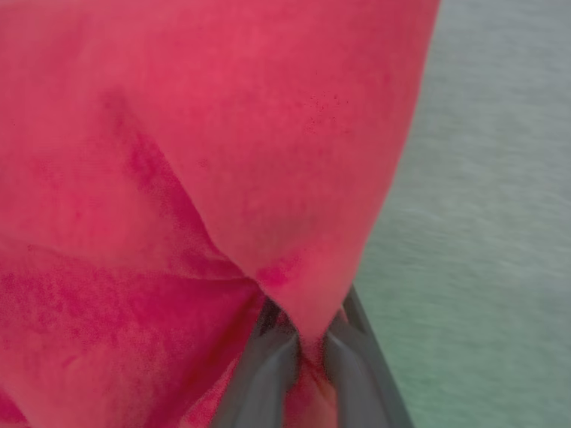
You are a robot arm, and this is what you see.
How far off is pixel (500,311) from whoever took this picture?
Close to 4.7 in.
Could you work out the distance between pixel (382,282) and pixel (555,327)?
About 2.3 in, straight-line.
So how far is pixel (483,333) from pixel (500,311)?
Straight line: 0.4 in.
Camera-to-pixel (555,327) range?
Depth: 4.6 in.
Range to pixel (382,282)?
4.8 in.
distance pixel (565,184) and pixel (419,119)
I get 2.2 in.
